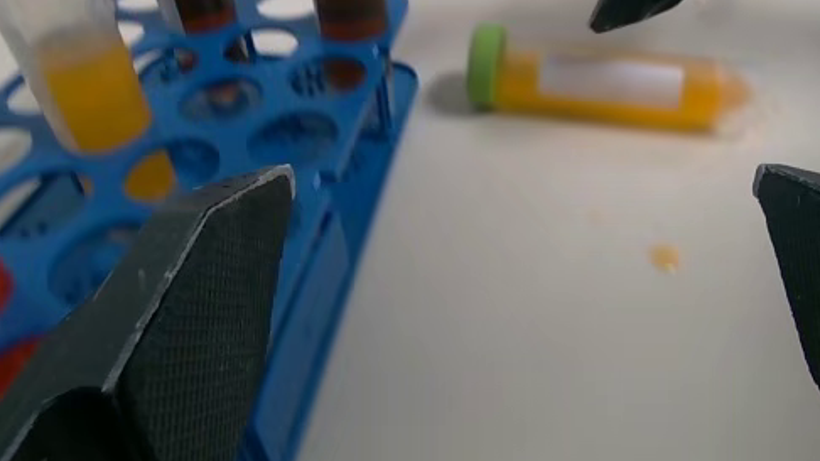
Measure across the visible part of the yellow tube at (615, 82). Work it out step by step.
Physical span ≈ 11.5 cm
Opposite edges: (470, 63), (744, 100)
Span in the image = sqrt((744 - 470)^2 + (100 - 63)^2) = 276 px
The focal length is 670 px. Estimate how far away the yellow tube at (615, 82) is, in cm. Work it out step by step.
Depth = focal length * physical span / span in the image = 670 * 11.5 / 276 = 27.9 cm
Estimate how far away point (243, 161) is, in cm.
19.3
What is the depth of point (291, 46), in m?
0.28
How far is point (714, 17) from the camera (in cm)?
33.2
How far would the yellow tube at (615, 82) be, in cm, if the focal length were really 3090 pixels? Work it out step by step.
Depth = focal length * physical span / span in the image = 3090 * 11.5 / 276 = 128.8 cm
